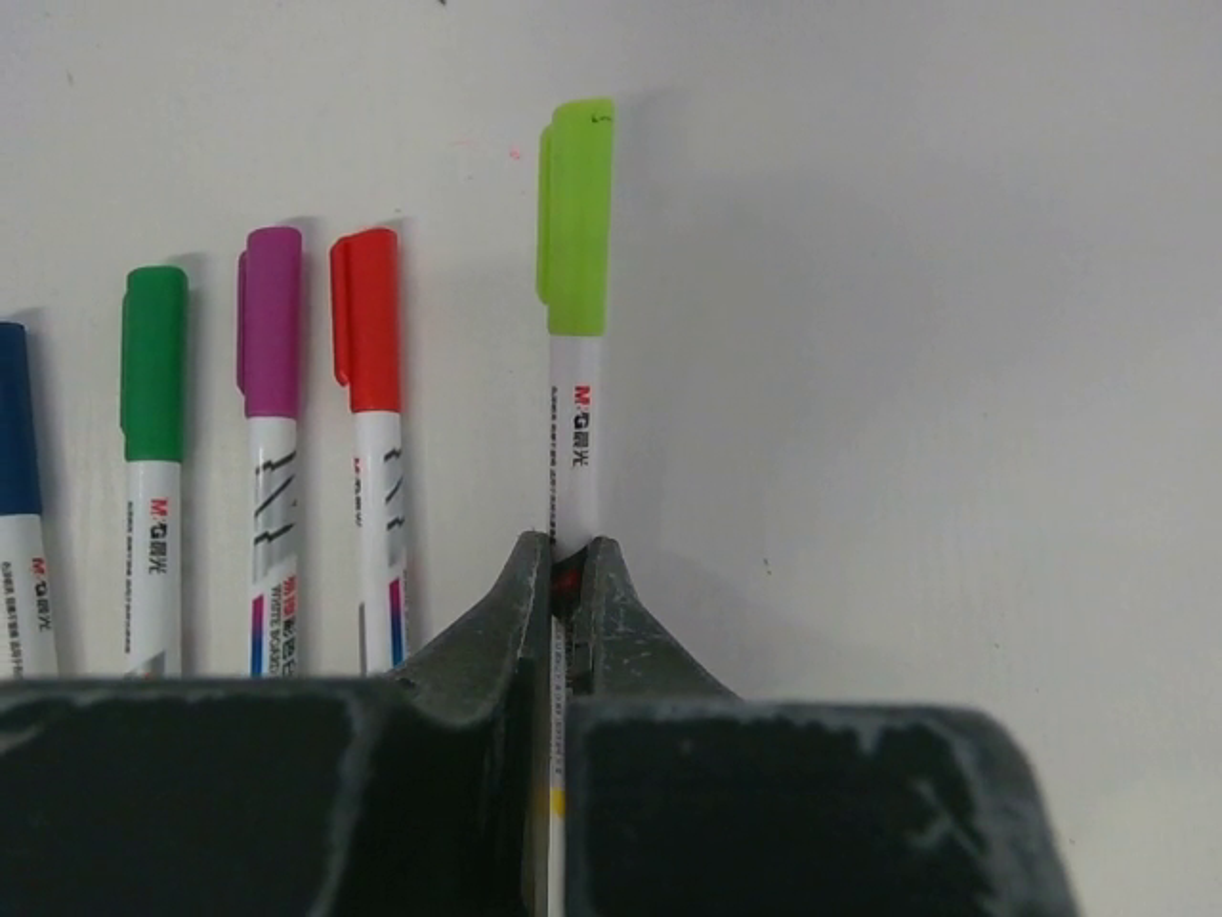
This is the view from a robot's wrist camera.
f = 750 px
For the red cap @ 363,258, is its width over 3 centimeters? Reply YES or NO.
NO
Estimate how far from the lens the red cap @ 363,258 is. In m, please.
0.16 meters
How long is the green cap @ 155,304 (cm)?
4 centimeters
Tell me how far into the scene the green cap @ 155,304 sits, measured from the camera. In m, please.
0.16 meters
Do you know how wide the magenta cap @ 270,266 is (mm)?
13 millimeters
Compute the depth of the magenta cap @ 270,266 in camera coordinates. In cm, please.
16 centimeters
